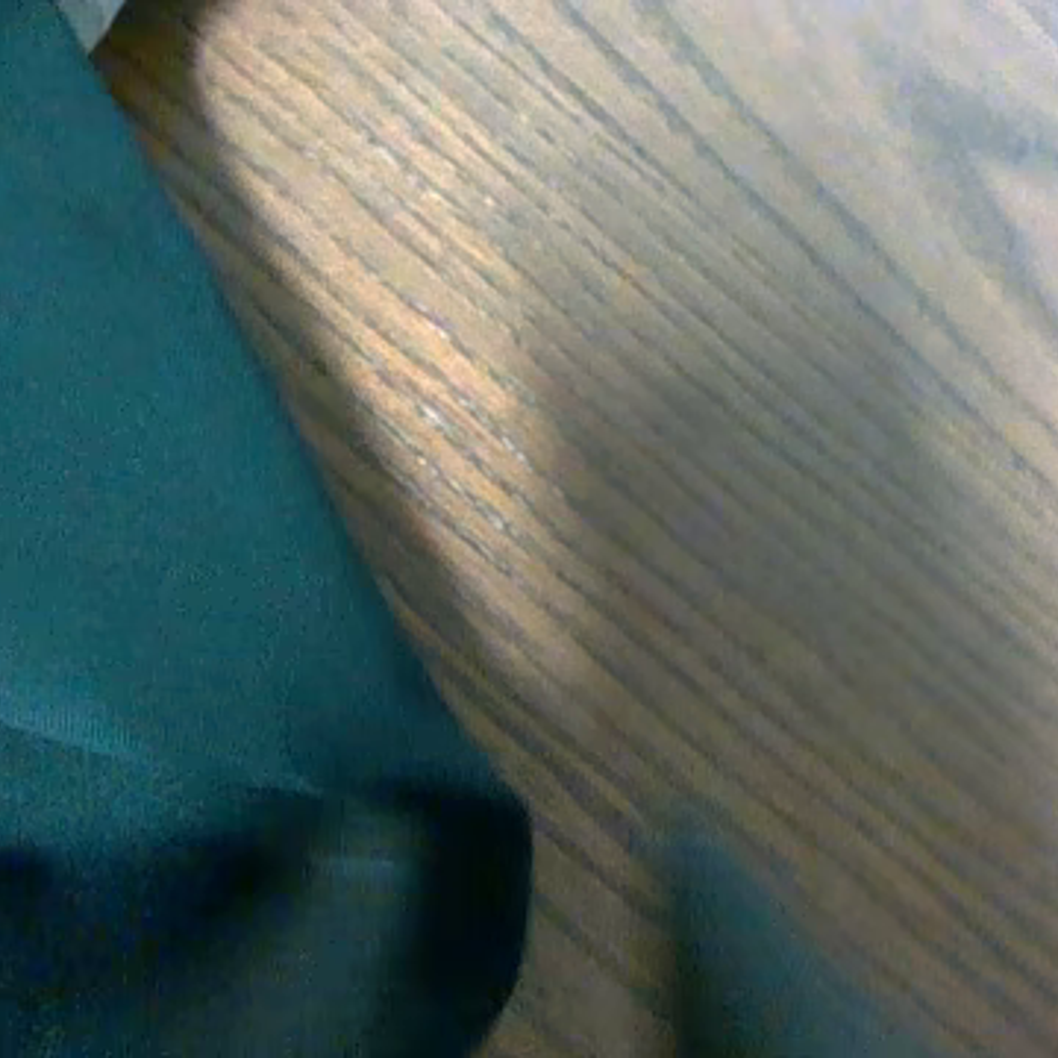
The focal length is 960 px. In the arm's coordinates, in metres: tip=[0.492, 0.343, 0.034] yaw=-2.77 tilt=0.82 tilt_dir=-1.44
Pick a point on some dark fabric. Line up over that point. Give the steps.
Dark fabric: at (48, 792)
Going straight down, the gripper lands at: (466, 876)
Offset right in the image ≈ -0.050 m
Offset up in the image ≈ 0.009 m
Image right, in the arm's axes = (cos(yaw), sin(yaw)) = (cos(-2.77), sin(-2.77)) = (-0.932, -0.363)
Image up, in the arm's axes = (-sin(yaw), cos(yaw)) = (0.363, -0.932)
Move = offset right × image right + offset up × image up = -0.050 × (-0.932, -0.363) + 0.009 × (0.363, -0.932) = (0.050, 0.010) m
Target = tip + move = (0.492, 0.343) + (0.050, 0.010) = (0.542, 0.353) m
Distance to move = √(0.050² + 0.010²) = 0.051 m
Lined up to begin with (within 0.02 m)? 0.051 ≥ 0.02, so no
